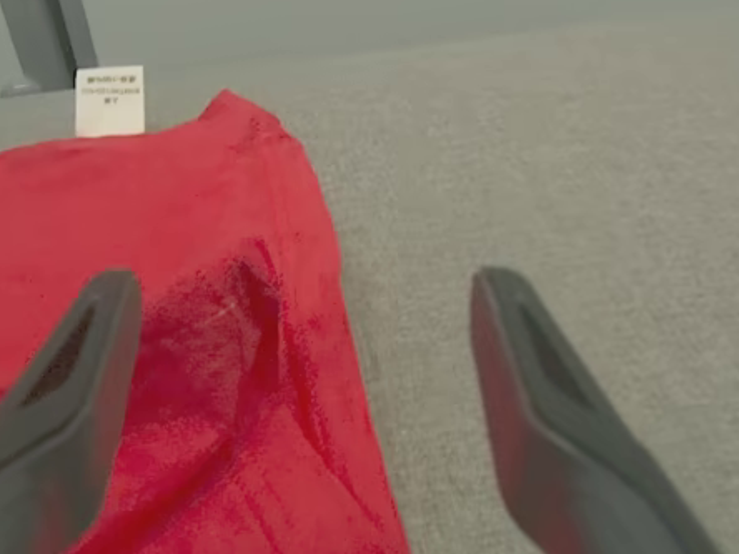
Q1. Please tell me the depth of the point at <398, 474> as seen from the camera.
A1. roughly 17.9 cm

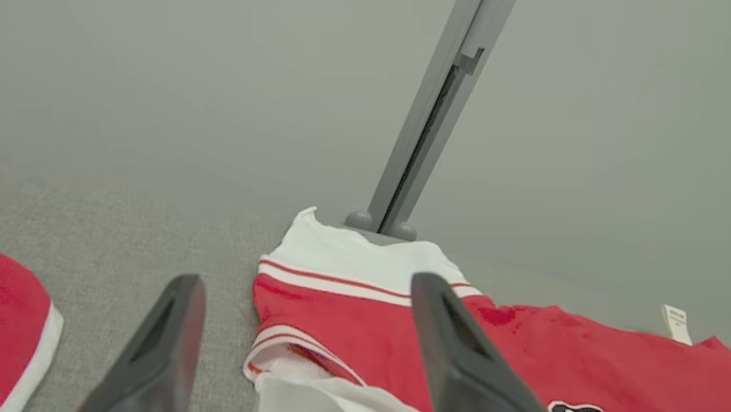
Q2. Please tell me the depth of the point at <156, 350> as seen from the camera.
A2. roughly 8.0 cm

